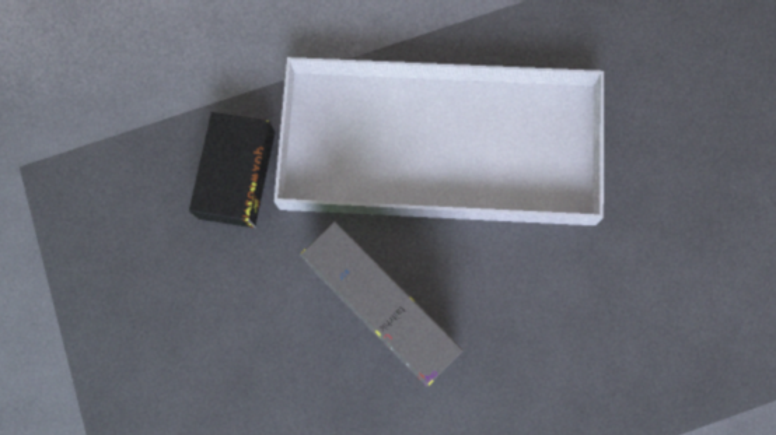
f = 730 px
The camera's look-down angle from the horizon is 76°.
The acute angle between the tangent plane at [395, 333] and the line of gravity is 90°.
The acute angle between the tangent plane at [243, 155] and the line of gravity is 90°.
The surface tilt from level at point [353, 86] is 0°.
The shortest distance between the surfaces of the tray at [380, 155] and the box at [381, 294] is 0.023 metres.
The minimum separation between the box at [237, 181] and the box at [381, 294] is 0.054 metres.
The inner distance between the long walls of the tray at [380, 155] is 0.102 metres.
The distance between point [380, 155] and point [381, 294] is 0.129 metres.
